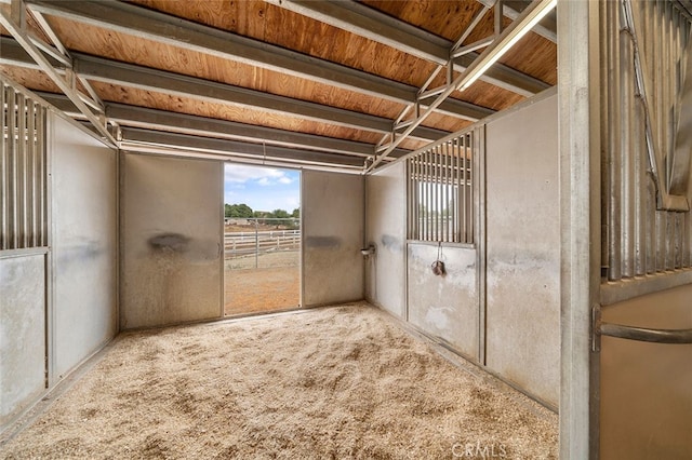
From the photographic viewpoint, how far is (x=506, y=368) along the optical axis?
1.89 meters

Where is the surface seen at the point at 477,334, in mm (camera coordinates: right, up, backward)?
(1141, -906, -2127)

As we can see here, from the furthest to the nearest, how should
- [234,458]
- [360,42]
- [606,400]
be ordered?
[360,42]
[234,458]
[606,400]

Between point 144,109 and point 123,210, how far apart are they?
1158 millimetres

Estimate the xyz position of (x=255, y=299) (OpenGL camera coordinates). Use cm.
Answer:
(-162, -125, -440)

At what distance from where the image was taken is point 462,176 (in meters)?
2.40

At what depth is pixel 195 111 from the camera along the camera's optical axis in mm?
2699

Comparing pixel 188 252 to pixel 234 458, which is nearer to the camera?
pixel 234 458

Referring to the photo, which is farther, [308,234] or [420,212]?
[308,234]

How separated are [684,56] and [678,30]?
11cm

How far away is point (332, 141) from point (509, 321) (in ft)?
9.51

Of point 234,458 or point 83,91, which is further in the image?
point 83,91

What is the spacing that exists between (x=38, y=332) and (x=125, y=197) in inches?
64.3

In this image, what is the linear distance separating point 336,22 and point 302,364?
2.56 m

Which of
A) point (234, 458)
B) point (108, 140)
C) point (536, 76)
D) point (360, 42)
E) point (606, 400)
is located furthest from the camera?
point (108, 140)

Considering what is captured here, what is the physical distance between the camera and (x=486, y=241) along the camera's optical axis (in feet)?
6.81

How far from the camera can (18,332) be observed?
157 centimetres

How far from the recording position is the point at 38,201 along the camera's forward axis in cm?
175

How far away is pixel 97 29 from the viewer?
161cm

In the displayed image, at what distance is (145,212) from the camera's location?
2932 mm

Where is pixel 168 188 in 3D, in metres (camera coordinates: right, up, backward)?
(-2.19, 0.51, -3.02)

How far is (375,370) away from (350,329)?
2.81 ft

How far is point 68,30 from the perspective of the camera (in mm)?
1609
